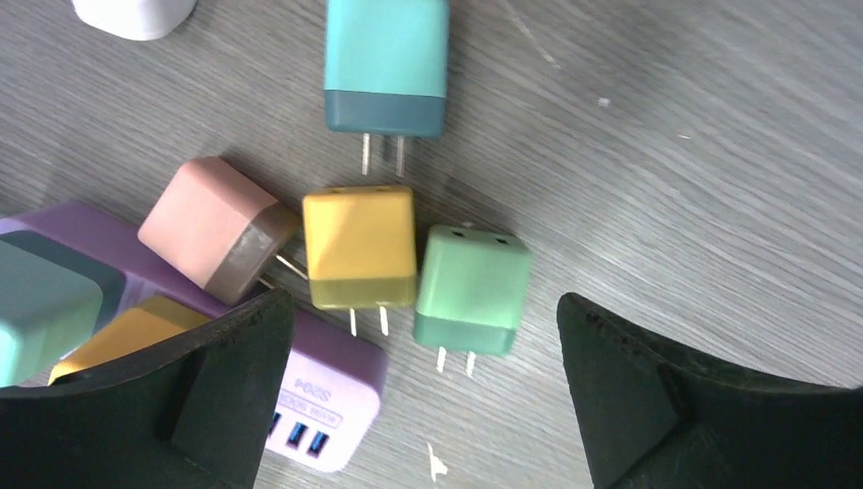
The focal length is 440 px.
Let me know the depth of the purple power strip seen at (328, 406).
1. 17.7 cm 2. 10.5 cm
1

How far does the glossy yellow plug seen at (160, 318) lie from the point of view of this shot?
1. 7.1 cm 2. 3.4 cm 3. 15.0 cm
3

How far ahead along the tool axis is the teal plug seen at (388, 35) from the TCP?
1. 1.6 cm 2. 3.1 cm 3. 6.2 cm
3

How far across, left or right, is the teal plug seen at (388, 35) from the jaws?
1.1 cm left

The glossy yellow plug seen at (160, 318) — left of the gripper or not?
1. Yes 2. No
1

